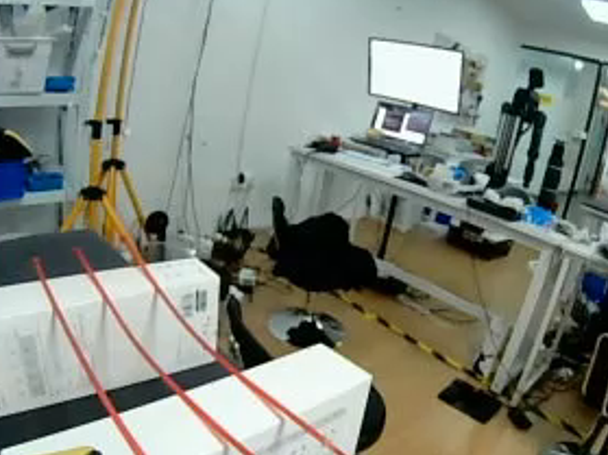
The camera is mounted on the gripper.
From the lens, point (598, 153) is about 4.735 m away.
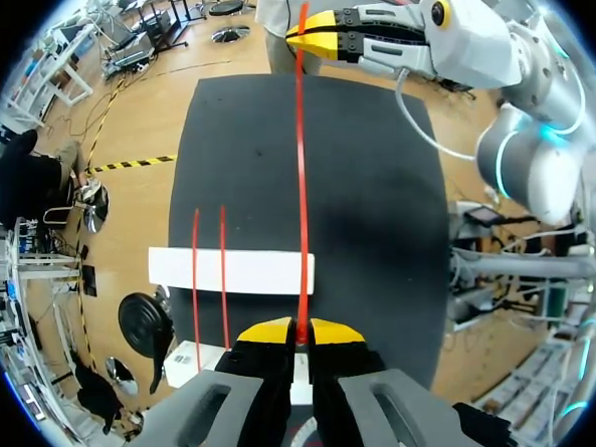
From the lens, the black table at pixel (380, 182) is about 0.461 m away.
